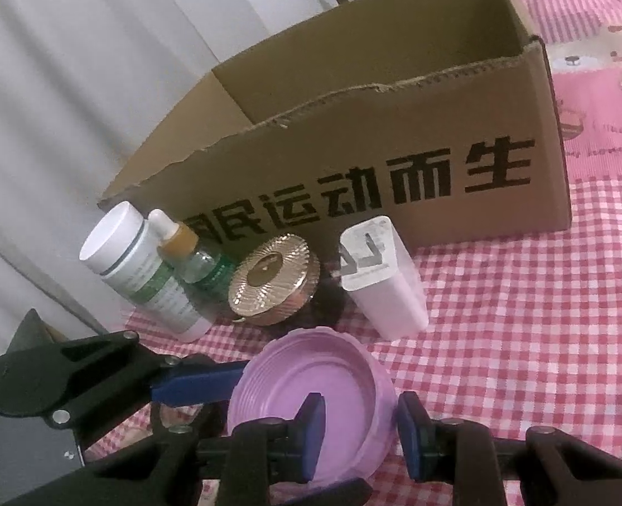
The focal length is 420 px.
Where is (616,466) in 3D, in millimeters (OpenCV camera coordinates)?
(57, 39, 54)

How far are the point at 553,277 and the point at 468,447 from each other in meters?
0.149

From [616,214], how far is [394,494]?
0.192 meters

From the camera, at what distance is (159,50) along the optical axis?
1.227 meters

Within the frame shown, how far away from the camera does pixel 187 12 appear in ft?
4.209

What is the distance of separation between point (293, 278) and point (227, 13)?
1401 mm

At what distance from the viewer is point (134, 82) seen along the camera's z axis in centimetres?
118.5

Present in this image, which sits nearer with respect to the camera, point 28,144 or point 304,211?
point 304,211

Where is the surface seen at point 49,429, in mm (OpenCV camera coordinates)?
(-101, 61, 123)

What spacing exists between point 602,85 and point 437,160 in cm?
21.1

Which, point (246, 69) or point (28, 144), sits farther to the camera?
point (28, 144)

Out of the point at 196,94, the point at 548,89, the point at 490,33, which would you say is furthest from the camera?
the point at 196,94

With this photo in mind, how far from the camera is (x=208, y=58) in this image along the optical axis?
1379 millimetres

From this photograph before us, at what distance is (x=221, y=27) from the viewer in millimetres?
1334

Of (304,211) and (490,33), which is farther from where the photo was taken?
(490,33)

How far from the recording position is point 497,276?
20.7 cm

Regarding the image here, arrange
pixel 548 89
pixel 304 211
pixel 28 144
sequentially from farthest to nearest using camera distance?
pixel 28 144 → pixel 304 211 → pixel 548 89

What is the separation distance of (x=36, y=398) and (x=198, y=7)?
1518 mm

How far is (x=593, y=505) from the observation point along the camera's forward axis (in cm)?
4.6

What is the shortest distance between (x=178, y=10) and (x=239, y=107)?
3.854 ft

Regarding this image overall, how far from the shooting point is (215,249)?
27.7 cm

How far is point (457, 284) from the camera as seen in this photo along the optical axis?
218 mm

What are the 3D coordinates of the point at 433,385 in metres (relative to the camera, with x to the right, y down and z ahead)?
(0.059, 0.064, 0.186)
